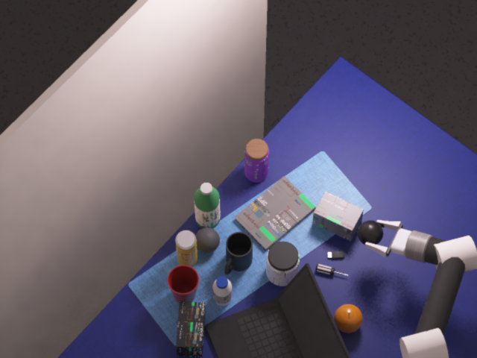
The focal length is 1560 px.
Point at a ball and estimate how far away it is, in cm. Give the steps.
Position in the image: (207, 240)
Edge pixels: (207, 227), (207, 252)
Apparent size = 252 − 227 = 25 px
True size ≈ 6.4 cm
Depth = focal length × true size ÷ apparent size = 1560 × 6.4 ÷ 25 = 399.4 cm
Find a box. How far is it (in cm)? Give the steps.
Position in the image: (191, 329)
Edge pixels: (178, 328), (204, 330)
Apparent size = √((204 − 178)² + (330 − 328)²) = 26 px
True size ≈ 6.6 cm
Depth = focal length × true size ÷ apparent size = 1560 × 6.6 ÷ 26 = 396.0 cm
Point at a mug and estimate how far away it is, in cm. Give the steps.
Position in the image: (238, 252)
Edge pixels: (238, 232), (238, 271)
Apparent size = 271 − 232 = 39 px
True size ≈ 10.7 cm
Depth = focal length × true size ÷ apparent size = 1560 × 10.7 ÷ 39 = 428.0 cm
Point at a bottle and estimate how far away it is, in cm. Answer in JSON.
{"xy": [222, 291], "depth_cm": 398.8}
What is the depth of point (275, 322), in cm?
403.5
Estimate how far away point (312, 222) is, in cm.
416.0
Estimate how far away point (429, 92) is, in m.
5.348
